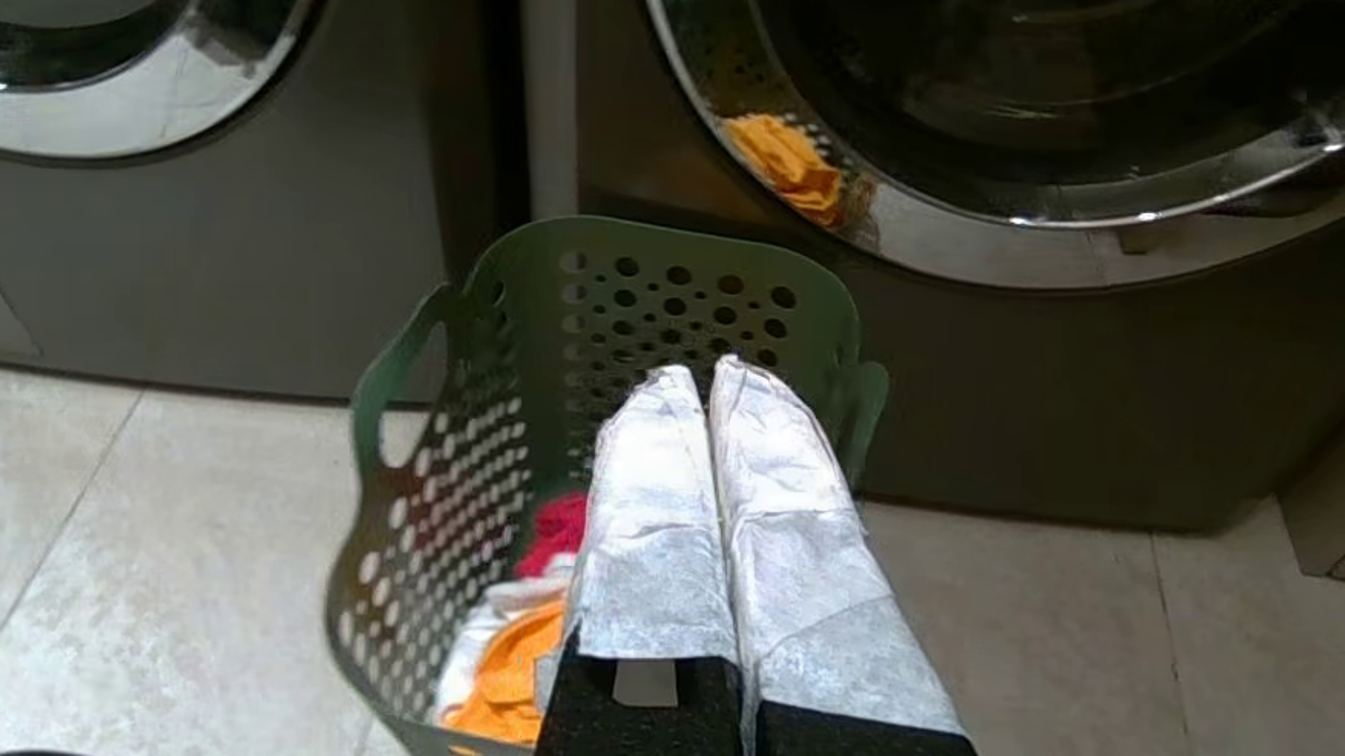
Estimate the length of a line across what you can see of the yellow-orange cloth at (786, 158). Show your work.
True size ≈ 9.7 cm
Opposite edges: (747, 115), (841, 217)
Apparent size = √((841 - 747)² + (217 - 115)²) = 139 px
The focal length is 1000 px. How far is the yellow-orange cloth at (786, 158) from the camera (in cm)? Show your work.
Distance = focal length · true size / apparent size = 1000 · 9.7 / 139 = 69.8 cm
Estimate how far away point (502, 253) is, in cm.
71.2
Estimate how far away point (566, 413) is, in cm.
86.2
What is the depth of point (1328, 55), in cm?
56.8
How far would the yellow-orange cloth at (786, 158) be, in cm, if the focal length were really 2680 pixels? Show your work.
Distance = focal length · true size / apparent size = 2680 · 9.7 / 139 = 187.0 cm
